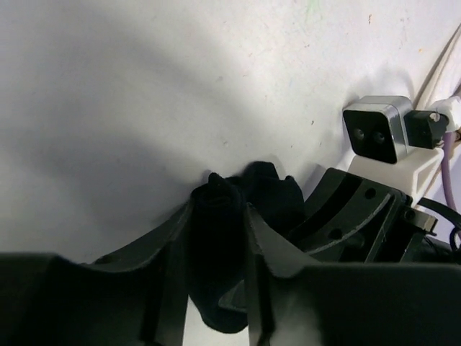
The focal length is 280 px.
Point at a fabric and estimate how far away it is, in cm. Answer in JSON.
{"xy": [217, 234], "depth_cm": 14.0}
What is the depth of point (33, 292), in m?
0.03
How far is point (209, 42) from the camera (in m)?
0.12
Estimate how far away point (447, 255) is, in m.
0.20
